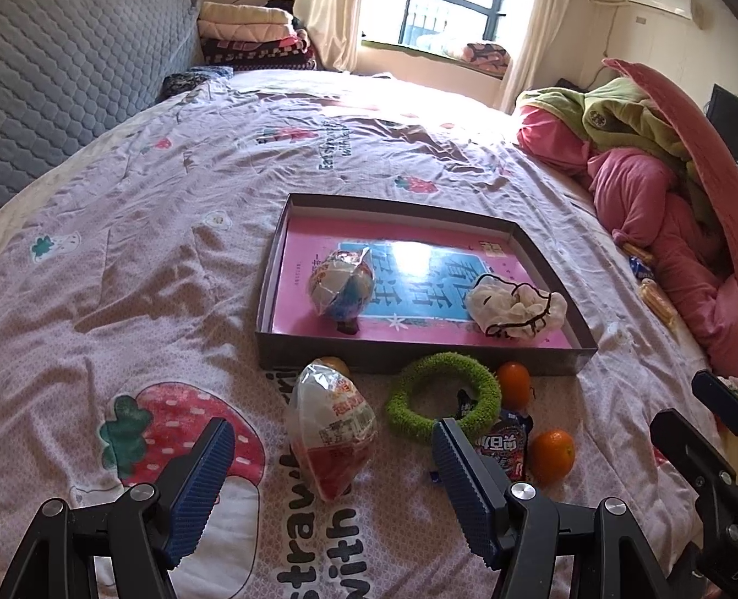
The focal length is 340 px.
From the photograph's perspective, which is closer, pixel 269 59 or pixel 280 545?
pixel 280 545

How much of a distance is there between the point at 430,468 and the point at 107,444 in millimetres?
222

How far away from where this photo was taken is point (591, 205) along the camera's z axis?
0.738 meters

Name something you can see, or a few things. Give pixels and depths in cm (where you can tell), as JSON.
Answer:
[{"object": "wrapped egg-shaped toy", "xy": [331, 429], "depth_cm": 16.7}, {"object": "strawberry-print bedsheet", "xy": [94, 286], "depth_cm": 25.6}, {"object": "green fuzzy ring", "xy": [444, 396]}, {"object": "shallow dark tray", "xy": [413, 355], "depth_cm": 24.3}]

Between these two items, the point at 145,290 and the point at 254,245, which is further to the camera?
the point at 254,245

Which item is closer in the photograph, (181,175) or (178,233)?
(178,233)

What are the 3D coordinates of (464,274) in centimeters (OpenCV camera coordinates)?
(10.6, -2.9, 36.8)

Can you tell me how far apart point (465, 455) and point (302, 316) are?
0.689ft

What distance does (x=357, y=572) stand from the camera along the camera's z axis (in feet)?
0.483

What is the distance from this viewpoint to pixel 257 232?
360 mm

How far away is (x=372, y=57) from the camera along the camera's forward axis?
2.263m

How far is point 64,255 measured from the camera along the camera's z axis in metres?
0.272

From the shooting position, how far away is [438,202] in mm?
501

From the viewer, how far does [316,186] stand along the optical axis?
18.46 inches

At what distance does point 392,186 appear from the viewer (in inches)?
19.99

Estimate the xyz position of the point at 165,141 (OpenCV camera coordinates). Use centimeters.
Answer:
(-37.4, -31.4, 51.2)

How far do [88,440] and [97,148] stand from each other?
2.239ft

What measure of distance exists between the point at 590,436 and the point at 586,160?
0.887 m
